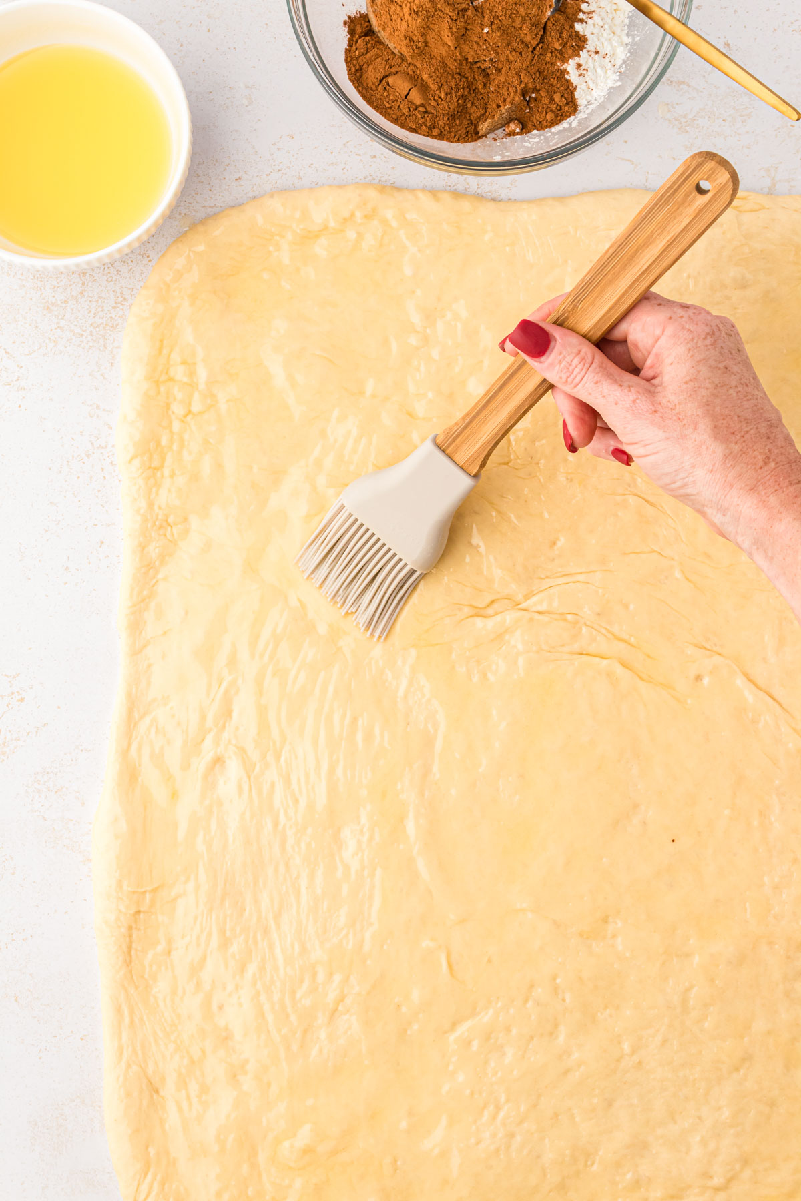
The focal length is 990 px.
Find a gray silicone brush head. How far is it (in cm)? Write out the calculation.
Pixel: (387, 536)
Edges: (336, 603), (447, 456)
Span in pixels = √((447 - 336)² + (603 - 456)²) = 184 px
Real span ≈ 7.1 cm
Depth = focal length × real span / span in pixels = 990 × 7.1 / 184 = 38.2 cm
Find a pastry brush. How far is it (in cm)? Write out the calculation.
Pixel: (453, 458)
Edges: (330, 598), (723, 159)
Span in pixels = √((723 - 330)² + (598 - 159)²) = 589 px
Real span ≈ 22.2 cm
Depth = focal length × real span / span in pixels = 990 × 22.2 / 589 = 37.3 cm
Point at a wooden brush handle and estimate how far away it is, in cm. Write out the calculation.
Pixel: (602, 295)
Edges: (453, 459), (724, 159)
Span in pixels = √((724 - 453)² + (459 - 159)²) = 404 px
Real span ≈ 13.9 cm
Depth = focal length × real span / span in pixels = 990 × 13.9 / 404 = 34.1 cm
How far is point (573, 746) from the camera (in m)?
0.39
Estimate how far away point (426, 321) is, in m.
0.41
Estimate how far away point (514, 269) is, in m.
0.41
